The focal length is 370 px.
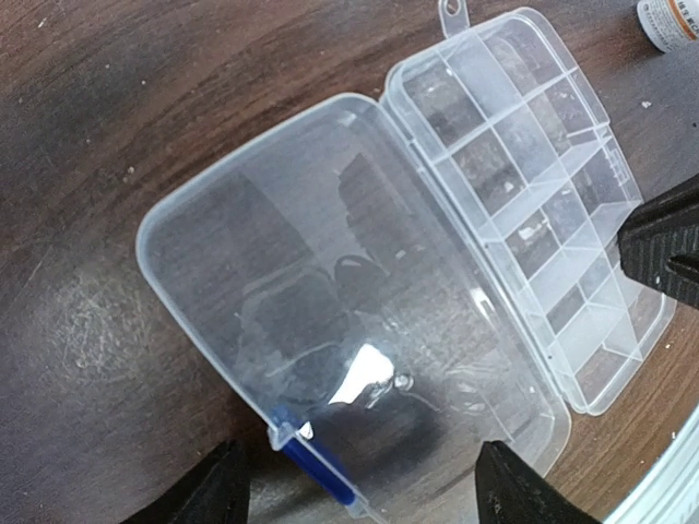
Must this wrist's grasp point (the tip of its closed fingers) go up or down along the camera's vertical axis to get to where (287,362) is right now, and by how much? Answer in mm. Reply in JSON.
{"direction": "up", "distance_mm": 28}

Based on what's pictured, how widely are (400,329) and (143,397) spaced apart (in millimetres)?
77

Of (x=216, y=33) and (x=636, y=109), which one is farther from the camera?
(x=636, y=109)

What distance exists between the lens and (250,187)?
0.09m

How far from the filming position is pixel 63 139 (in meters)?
0.08

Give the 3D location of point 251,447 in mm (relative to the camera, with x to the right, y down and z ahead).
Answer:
(-31, 51, 96)

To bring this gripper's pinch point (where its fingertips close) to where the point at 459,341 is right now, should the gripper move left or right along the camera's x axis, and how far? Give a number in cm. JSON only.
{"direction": "right", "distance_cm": 2.9}

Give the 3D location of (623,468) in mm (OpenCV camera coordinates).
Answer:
(135, 100, 137)

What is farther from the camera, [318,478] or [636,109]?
[636,109]

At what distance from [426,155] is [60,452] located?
14.9cm

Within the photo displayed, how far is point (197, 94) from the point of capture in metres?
0.09

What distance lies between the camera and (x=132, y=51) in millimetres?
80

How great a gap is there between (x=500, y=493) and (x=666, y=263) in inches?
3.27

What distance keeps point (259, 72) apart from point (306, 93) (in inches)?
0.59

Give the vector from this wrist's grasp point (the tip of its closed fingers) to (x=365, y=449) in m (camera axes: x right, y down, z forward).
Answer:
(0.001, 0.001, 0.010)

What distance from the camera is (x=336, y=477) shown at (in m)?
0.10

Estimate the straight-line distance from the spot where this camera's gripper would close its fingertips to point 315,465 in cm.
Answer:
1.4

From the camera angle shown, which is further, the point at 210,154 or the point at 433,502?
the point at 433,502

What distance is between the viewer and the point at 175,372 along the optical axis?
0.296ft

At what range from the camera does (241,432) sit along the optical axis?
3.74 inches

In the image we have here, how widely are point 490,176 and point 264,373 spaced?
0.09 metres

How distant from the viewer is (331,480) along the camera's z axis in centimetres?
9.7

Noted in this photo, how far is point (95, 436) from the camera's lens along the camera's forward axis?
85mm

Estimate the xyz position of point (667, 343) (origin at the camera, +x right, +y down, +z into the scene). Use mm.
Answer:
(153, 35, 136)

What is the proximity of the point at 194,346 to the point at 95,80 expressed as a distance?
84 millimetres
